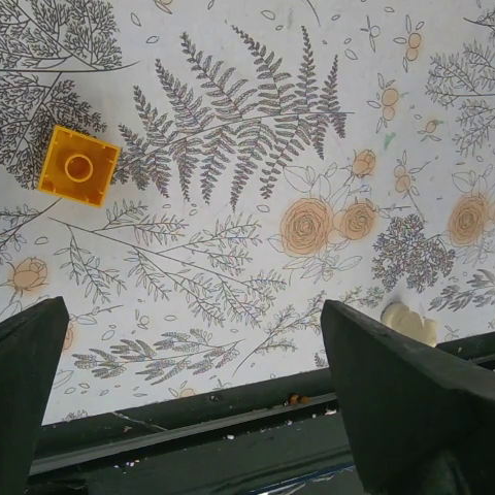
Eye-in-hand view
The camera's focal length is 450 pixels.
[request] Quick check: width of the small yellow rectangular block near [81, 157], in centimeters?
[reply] 3.1cm
